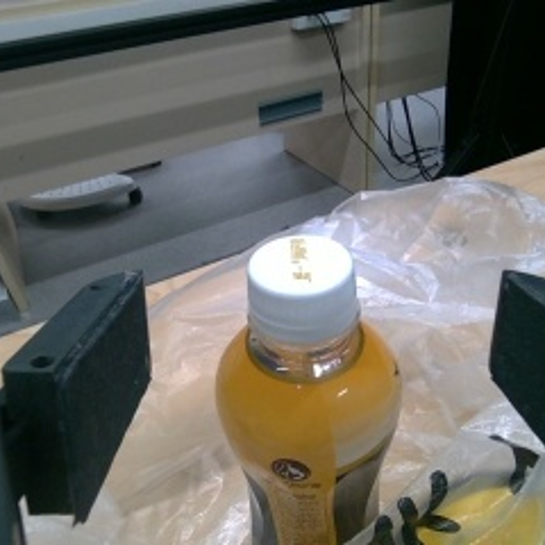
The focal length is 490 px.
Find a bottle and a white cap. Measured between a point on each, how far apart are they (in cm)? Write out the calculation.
Bottle: at (309, 380), depth ≈ 13.8 cm
White cap: at (303, 298), depth ≈ 12.5 cm
Offset across the image ≈ 2.4 cm
Depth offset = 13.8 - 12.5 = 1.3 cm
Straight-line distance = √(offset across the image² + depth offset²) = √(2.4² + 1.3²) = 2.7 cm
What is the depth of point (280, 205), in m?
1.78
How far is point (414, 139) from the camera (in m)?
1.77
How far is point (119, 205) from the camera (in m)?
1.88
